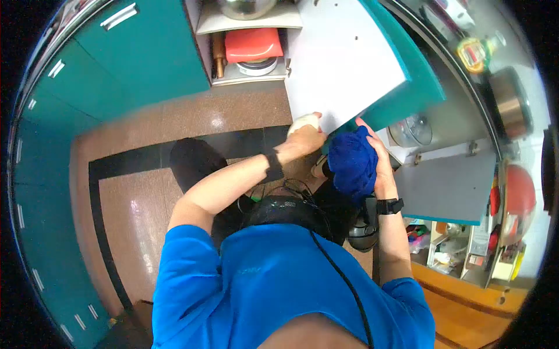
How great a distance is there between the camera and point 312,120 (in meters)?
0.396

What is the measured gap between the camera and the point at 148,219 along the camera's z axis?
82.9 cm

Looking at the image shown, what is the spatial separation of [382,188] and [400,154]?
86.5cm

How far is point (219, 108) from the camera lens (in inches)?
37.15

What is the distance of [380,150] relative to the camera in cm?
33.1

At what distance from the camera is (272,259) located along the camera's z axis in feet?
0.772

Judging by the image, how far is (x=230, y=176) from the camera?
0.954ft

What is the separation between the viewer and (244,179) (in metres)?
0.306

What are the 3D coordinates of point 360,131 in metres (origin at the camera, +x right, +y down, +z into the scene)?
(0.168, -0.086, 0.357)

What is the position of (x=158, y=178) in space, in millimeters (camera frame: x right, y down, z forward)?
(-710, 38, 842)

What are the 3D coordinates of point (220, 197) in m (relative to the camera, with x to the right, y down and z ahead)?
(-0.106, 0.044, 0.286)

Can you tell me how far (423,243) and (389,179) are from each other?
3.710 feet

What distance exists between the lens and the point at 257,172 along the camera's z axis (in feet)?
1.044

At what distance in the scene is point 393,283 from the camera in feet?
0.716
